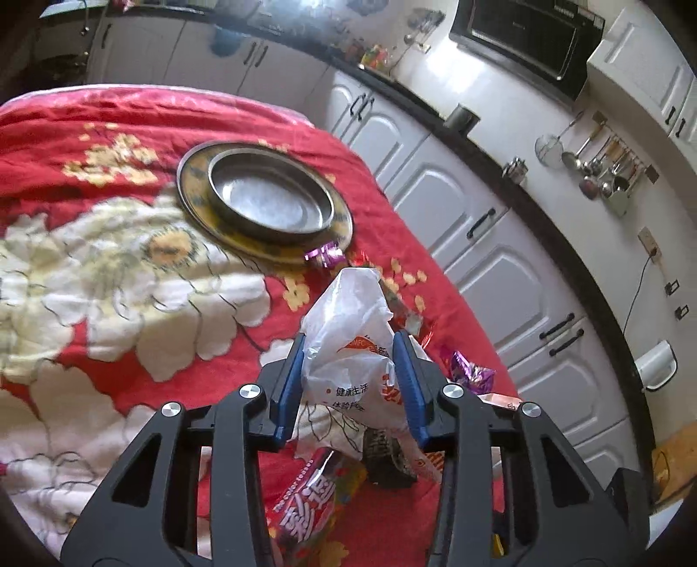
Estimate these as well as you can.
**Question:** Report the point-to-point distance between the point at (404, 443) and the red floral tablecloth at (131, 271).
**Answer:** 189 millimeters

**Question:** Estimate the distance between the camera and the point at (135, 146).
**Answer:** 182 millimeters

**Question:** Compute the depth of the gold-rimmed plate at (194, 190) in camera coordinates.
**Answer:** 198 millimeters

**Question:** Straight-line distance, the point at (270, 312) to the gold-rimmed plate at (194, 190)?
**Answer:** 129 millimeters

